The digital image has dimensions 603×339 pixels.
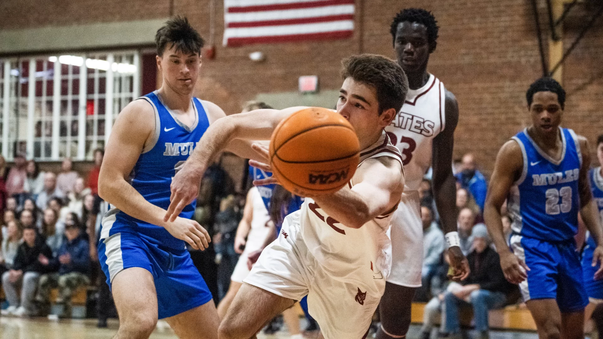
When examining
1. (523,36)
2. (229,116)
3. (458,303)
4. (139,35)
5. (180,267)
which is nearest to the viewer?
(229,116)

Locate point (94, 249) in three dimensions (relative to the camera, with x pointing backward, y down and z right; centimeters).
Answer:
(-991, 121, -310)

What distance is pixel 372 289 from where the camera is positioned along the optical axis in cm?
316

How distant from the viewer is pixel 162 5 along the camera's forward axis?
513 inches

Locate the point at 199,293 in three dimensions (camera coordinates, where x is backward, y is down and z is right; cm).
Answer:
(-361, 68, -56)

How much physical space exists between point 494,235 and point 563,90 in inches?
42.7

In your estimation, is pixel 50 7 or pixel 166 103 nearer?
pixel 166 103

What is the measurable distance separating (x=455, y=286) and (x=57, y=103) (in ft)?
32.8

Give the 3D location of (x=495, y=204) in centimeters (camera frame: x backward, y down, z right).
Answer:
(-444, 23, 130)

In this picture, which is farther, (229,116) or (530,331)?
(530,331)

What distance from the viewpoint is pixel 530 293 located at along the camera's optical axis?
4.16 metres

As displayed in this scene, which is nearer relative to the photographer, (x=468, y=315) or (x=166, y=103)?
(x=166, y=103)

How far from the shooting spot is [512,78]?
1066cm

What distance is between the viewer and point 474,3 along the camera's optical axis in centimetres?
1093

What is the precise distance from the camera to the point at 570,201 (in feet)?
14.6

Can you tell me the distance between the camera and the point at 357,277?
310 centimetres

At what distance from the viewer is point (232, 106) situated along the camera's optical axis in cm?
1252

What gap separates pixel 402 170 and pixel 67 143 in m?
12.3

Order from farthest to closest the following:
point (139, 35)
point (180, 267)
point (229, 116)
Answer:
point (139, 35) > point (180, 267) > point (229, 116)

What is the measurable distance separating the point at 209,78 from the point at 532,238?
363 inches

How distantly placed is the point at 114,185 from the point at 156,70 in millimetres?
10123

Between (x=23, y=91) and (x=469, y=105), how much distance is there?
958 cm

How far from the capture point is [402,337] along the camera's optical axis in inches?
158
